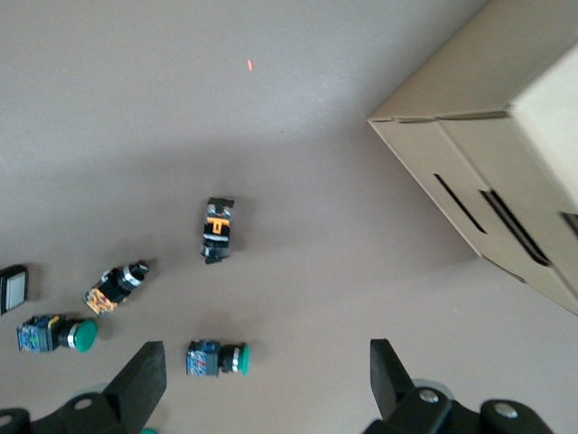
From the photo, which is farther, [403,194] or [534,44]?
[403,194]

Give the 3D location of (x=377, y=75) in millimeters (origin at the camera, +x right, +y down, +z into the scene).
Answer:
(99, -162, 396)

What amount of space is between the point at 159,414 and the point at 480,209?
1.602 ft

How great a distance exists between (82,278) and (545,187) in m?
0.475

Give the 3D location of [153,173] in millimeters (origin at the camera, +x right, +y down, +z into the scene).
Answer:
(-159, -53, 405)

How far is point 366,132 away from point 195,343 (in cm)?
34.4

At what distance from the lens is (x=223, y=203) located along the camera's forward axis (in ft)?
1.307

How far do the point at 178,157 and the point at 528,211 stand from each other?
34.2cm

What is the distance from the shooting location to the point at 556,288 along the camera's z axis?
0.309m

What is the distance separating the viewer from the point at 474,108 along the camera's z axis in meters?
0.196

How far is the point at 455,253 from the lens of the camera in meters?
0.460

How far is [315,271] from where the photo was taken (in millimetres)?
451

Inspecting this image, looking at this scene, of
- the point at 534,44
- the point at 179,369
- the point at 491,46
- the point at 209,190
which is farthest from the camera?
the point at 179,369

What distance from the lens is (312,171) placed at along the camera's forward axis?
0.418m

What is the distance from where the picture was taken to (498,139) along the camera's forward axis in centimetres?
19.7

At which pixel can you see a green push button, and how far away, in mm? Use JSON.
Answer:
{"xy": [217, 357], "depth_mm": 440}

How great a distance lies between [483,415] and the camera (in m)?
0.096

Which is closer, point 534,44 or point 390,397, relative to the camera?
point 390,397
